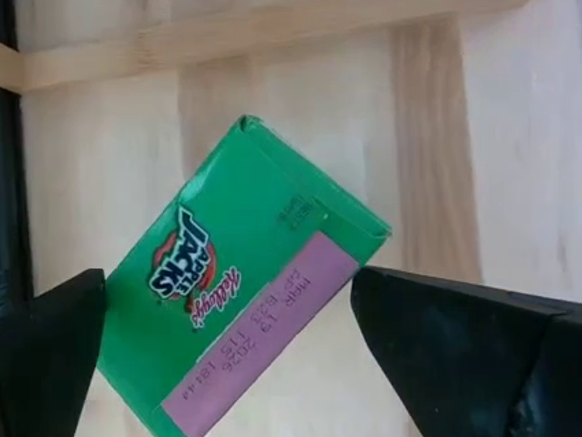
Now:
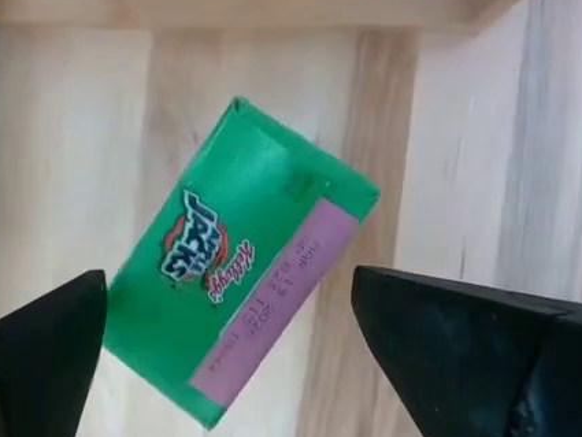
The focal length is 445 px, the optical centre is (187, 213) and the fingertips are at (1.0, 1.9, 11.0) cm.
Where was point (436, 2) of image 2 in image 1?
out of view
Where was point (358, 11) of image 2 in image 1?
[382, 9]
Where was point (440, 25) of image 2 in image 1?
[478, 4]
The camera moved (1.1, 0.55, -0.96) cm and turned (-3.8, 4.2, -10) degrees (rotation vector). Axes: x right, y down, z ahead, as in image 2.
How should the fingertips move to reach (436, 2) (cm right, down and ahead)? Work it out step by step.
In image 1: out of view, so can't triangulate
Depth by eye ~ 21.0 cm
Right of the camera ~ 11.9 cm
Down from the camera ~ -10.1 cm
From the fingertips = (right, down, depth) - fingertips = (11.9, -10.1, 21.0) - (1.0, 1.9, 11.0) = (10.9, -12.0, 10.0) cm
Would closing now pinch that exact spot? no
